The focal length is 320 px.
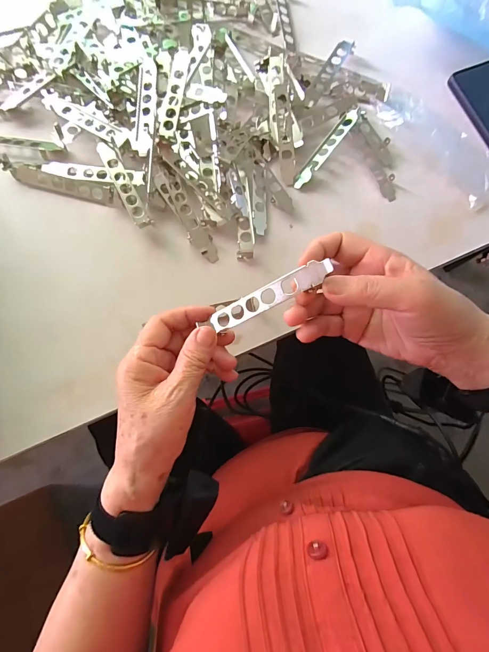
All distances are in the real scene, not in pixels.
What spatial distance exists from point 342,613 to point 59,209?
0.452 metres

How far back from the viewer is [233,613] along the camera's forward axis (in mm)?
189

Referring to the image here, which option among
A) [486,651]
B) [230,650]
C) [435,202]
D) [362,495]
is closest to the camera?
[486,651]

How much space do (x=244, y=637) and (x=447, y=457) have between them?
279 mm

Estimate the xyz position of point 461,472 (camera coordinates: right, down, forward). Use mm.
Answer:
(231, 156, 343)

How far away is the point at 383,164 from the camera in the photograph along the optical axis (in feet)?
1.293

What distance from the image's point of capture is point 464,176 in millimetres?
397

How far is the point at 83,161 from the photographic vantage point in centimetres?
38.5

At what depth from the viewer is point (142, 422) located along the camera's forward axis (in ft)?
0.785

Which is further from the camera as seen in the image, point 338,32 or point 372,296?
point 338,32

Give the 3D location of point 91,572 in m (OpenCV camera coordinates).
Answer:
(-0.119, 0.191, 0.250)

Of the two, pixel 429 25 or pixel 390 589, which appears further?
pixel 429 25

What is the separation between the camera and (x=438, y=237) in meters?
0.386

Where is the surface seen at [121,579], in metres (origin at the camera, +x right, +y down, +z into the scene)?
(-0.097, 0.199, 0.252)

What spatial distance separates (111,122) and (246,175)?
6.65 inches

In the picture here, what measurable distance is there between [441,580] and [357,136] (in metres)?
0.433

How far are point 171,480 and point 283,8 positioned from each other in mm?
601

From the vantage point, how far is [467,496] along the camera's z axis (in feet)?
1.064

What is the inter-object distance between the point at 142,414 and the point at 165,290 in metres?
0.160

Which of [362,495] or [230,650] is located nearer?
[230,650]

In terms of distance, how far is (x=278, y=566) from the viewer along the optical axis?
8.18 inches

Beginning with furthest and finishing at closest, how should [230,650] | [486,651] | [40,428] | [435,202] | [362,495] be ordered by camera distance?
1. [435,202]
2. [40,428]
3. [362,495]
4. [230,650]
5. [486,651]

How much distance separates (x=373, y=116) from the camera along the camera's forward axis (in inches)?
16.19
